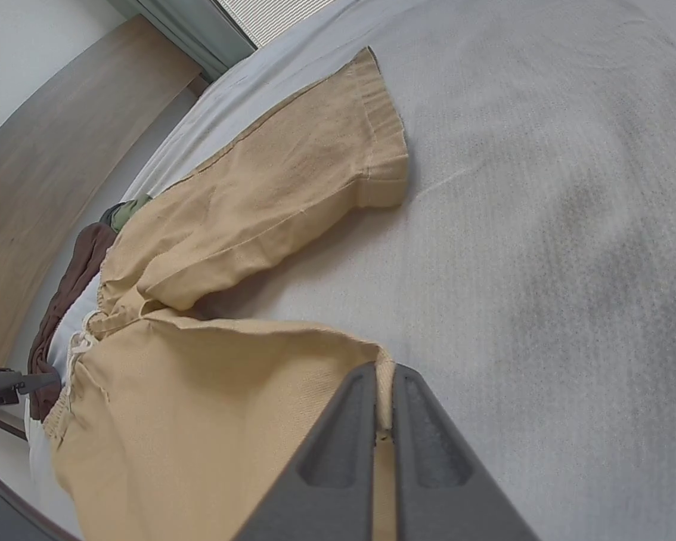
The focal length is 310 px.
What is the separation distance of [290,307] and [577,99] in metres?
0.173

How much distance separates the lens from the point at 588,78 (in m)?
0.099

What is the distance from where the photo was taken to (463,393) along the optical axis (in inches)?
3.56

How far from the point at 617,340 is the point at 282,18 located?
1.349 meters

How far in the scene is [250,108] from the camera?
1.469 feet

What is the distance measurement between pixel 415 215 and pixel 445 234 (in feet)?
0.067

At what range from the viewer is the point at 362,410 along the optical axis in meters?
0.074

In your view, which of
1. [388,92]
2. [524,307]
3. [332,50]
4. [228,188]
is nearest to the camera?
[524,307]

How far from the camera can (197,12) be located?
888mm

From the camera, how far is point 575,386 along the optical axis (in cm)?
6.8

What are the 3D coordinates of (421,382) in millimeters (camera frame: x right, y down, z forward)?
(21, 30, 80)

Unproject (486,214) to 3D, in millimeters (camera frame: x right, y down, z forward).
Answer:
(58, -21, 111)

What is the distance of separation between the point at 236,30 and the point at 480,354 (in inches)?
54.47

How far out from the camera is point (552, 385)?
7.3 cm

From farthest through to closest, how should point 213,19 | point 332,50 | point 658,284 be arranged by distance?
point 213,19 → point 332,50 → point 658,284

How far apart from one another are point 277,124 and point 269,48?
753 millimetres

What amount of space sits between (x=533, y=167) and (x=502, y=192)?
0.055ft

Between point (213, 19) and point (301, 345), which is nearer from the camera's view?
point (301, 345)

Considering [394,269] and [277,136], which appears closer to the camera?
[394,269]

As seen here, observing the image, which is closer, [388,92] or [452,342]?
[452,342]

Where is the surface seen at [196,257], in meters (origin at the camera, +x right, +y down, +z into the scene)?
(-0.079, -0.005, 0.169)

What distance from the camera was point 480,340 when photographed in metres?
0.093

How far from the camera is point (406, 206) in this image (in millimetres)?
141
